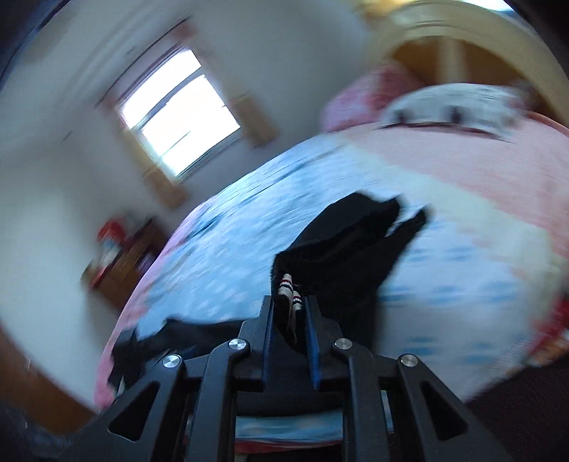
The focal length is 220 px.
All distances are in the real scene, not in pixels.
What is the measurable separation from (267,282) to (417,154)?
1.614 ft

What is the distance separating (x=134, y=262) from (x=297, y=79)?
263.9 cm

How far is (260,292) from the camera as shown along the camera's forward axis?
406 millimetres

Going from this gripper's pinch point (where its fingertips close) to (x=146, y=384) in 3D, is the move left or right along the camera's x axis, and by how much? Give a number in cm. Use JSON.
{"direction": "left", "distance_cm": 4.8}

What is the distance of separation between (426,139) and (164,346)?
0.893 m

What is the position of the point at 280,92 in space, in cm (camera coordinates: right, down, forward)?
(-6.8, -161.8, 191.8)

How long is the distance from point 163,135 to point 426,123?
107.26 inches

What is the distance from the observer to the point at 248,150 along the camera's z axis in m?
2.247

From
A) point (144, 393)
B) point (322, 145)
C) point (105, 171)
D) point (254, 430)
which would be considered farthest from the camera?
point (105, 171)

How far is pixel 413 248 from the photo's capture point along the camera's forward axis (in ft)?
0.795

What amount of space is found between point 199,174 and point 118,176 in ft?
4.095

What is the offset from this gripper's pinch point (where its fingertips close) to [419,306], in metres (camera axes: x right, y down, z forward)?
(0.129, 0.024, 0.051)

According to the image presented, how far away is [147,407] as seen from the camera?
0.045 metres

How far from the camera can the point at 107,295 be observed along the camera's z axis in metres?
1.734

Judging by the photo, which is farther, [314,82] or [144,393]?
[314,82]

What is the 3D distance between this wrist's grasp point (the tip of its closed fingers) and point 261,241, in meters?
0.450

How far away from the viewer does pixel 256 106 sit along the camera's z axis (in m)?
1.981

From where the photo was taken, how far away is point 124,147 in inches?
76.55

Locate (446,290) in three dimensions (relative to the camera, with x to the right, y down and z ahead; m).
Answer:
(0.155, 0.045, 0.168)

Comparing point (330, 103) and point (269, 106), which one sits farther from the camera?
point (269, 106)

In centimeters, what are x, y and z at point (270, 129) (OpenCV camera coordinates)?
(-17.0, -122.2, 209.0)

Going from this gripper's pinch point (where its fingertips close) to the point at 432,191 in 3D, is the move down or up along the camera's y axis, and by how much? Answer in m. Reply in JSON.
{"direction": "up", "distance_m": 0.126}

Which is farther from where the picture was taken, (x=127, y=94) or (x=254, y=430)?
(x=127, y=94)

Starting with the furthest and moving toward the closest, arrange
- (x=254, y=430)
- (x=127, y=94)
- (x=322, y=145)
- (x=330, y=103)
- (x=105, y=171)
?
(x=105, y=171)
(x=127, y=94)
(x=330, y=103)
(x=322, y=145)
(x=254, y=430)

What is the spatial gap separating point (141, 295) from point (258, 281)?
67.7 cm

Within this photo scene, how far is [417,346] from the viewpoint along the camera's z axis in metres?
0.155

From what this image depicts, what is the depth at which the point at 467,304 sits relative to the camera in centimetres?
13.9
